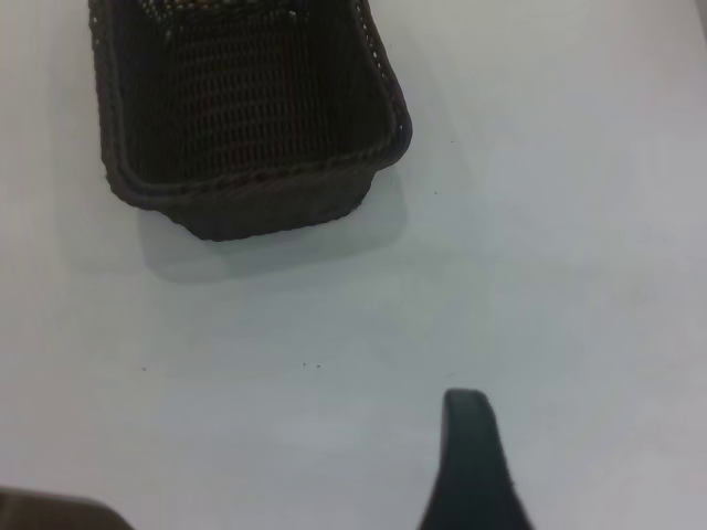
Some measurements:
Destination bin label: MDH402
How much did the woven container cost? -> I can't tell its price from the photo.
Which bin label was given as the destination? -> The destination bin label is MDH402.
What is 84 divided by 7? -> It's 12.
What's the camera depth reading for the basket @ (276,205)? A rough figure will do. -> 44 cm.
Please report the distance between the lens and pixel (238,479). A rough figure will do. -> 42 cm.
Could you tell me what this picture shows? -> A dark woven basket sits on a plain pale surface, with blurry dark shapes along the bottom edge that are probably parts of a gripper.
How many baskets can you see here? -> There is one basket.
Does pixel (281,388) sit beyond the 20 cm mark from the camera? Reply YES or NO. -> YES.
